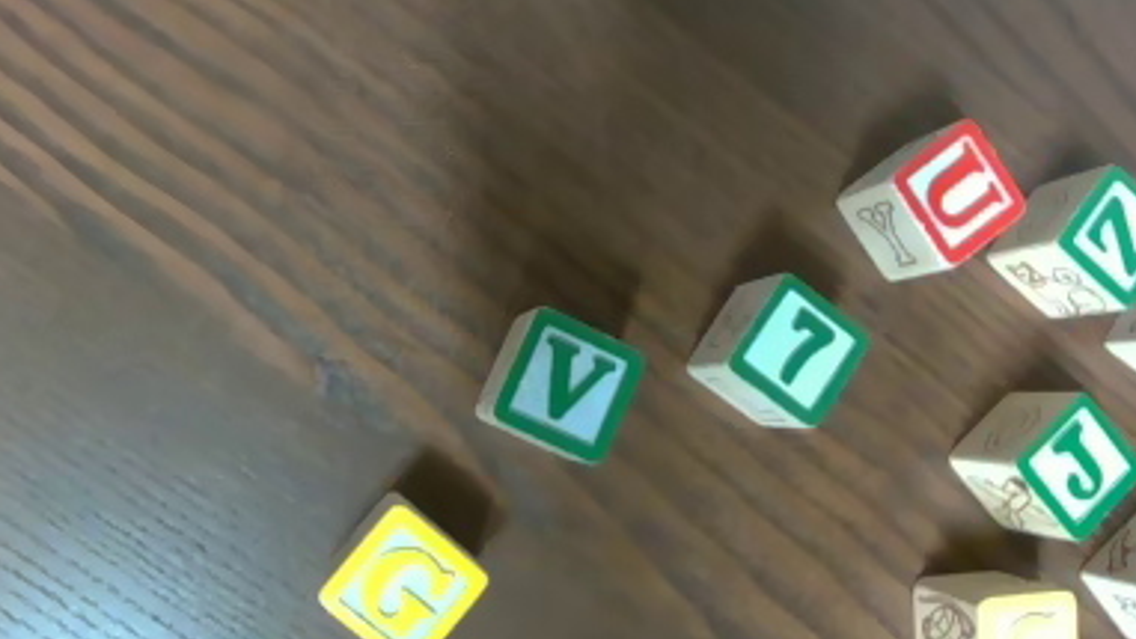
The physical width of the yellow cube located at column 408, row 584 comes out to 0.031m.
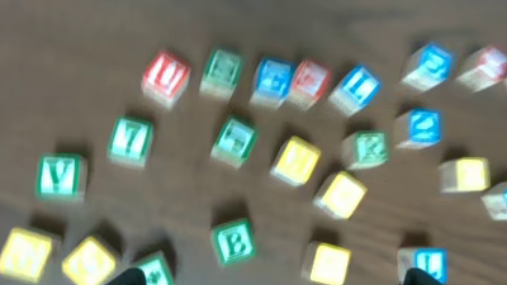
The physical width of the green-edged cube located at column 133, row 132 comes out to 0.032m.
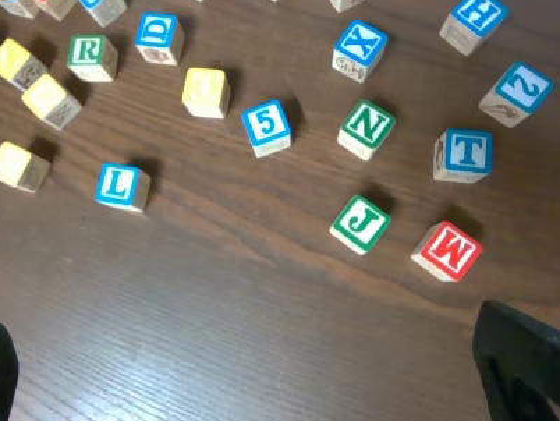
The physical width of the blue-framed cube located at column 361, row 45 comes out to 0.034m.
